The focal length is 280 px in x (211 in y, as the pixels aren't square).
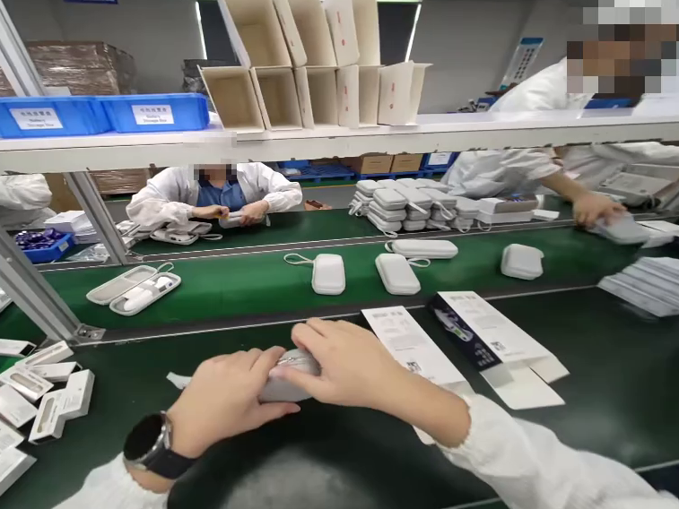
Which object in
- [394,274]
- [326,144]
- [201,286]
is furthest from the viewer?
[394,274]

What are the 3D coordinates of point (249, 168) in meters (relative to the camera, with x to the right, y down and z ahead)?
(-0.330, -0.429, 0.966)

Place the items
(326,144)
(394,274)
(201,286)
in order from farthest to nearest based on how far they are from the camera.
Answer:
(394,274) > (201,286) > (326,144)

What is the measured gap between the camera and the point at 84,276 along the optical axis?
0.674 meters

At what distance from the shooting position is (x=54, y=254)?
69.9 cm

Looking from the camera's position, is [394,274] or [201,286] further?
[394,274]

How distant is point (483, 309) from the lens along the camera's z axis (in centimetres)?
67.9

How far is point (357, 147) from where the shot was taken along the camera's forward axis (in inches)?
16.22

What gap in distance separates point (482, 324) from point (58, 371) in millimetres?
791

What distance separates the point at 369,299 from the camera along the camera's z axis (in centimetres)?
73.5

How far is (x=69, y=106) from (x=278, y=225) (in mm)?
976

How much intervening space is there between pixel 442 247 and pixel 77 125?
0.956m

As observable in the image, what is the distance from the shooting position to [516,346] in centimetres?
61.3

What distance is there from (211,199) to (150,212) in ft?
0.808

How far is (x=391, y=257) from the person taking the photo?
0.856 meters

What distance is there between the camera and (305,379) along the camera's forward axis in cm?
31.9

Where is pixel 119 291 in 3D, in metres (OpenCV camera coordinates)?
(-0.543, 0.127, 0.611)

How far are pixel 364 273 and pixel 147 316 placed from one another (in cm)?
57.3

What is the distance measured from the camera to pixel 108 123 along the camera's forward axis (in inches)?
11.56

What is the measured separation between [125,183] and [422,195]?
2.851 meters

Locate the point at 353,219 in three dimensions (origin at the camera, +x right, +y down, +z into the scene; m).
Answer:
(0.053, -0.199, 1.217)

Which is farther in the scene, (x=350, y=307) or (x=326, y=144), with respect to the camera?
(x=350, y=307)
